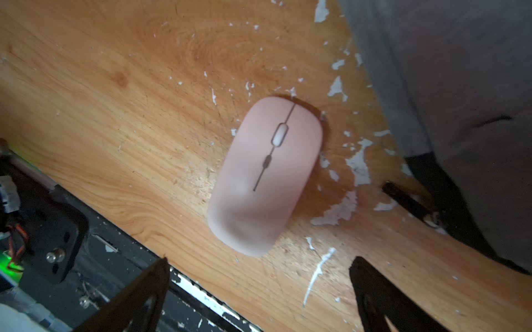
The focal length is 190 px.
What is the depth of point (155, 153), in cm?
16.1
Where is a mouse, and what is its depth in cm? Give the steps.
Pixel: (276, 145)
Edges: (231, 247), (296, 103)
Size in pixels = sqrt((296 - 231)**2 + (247 - 103)**2) = 158 px
Real size ~ 10.4 cm
Distance from the camera = focal length * real size / size in pixels = 190 * 10.4 / 158 = 12.5 cm
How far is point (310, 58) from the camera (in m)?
0.136
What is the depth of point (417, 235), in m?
0.131
